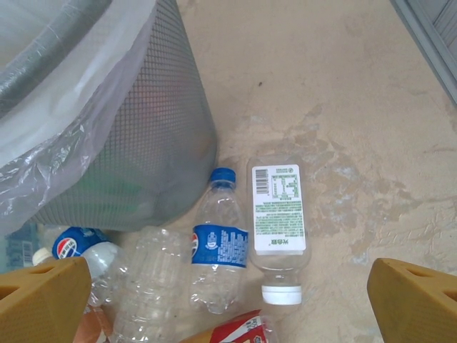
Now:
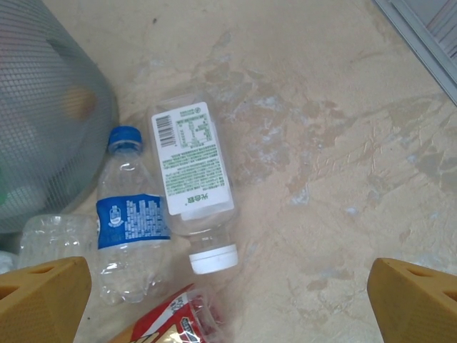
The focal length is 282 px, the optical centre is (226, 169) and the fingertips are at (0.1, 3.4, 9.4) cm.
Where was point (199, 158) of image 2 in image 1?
[285, 210]
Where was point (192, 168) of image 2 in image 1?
[278, 216]
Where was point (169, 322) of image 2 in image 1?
[244, 337]
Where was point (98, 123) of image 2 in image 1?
[205, 161]
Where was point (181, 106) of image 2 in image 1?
[277, 163]
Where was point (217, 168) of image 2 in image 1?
[299, 221]
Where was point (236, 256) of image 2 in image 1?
[300, 296]
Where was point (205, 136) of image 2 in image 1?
[293, 193]
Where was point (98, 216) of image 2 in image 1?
[197, 237]
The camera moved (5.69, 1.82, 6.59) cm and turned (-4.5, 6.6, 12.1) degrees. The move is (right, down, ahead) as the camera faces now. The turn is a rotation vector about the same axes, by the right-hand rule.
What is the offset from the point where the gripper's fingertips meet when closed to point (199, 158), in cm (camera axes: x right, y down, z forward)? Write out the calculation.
Same point in image 1: (285, 210)
Lens distortion: small
Without the rotation = (285, 210) rotated by (4.5, -6.6, -12.1) degrees = (256, 178)
Disparity in x = 256 − 199 = 57 px
Pixels from centre = 256 − 226 = 30 px
Depth = (focal length × move right − pixels from centre × move ahead) / disparity = (282 × 5.69 − 30 × 6.59) / 57 = (1604.58 − 197.7) / 57 = 1406.88 / 57 = 24.7 cm
Right of the camera = (x − centre x) × depth / focal length = (199 − 226) × 24.7 / 282 = -2.4 cm
Down from the camera = (y − centre y) × depth / focal length = (158 − 169) × 24.7 / 282 = -1.0 cm
From the fingertips = (right, down, depth) − fingertips = (-2.4, -1.0, 24.7) − (0.1, 3.4, 9.4) = (-2.5, -4.4, 15.3) cm
Between the fingers? no
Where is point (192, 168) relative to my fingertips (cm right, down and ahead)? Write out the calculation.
Same point in image 1: (278, 216)
Lens distortion: small
Without the rotation = (278, 216) rotated by (4.5, -6.6, -12.1) degrees = (251, 185)
Disparity in x = 251 − 192 = 59 px
Pixels from centre = 251 − 226 = 25 px
Depth = (focal length × move right − pixels from centre × move ahead) / disparity = (282 × 5.69 − 25 × 6.59) / 59 = (1604.58 − 164.75) / 59 = 1439.83 / 59 = 24.4 cm
Right of the camera = (x − centre x) × depth / focal length = (192 − 226) × 24.4 / 282 = -2.9 cm
Down from the camera = (y − centre y) × depth / focal length = (168 − 169) × 24.4 / 282 = -0.1 cm
From the fingertips = (right, down, depth) − fingertips = (-2.9, -0.1, 24.4) − (0.1, 3.4, 9.4) = (-3.0, -3.5, 15.0) cm
Between the fingers? no
